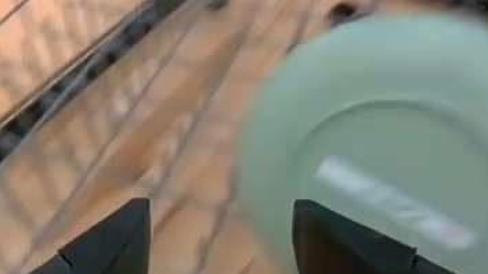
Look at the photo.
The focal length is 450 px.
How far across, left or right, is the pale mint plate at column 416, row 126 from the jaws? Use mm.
right 114
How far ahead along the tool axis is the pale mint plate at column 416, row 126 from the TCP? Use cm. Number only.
12.7
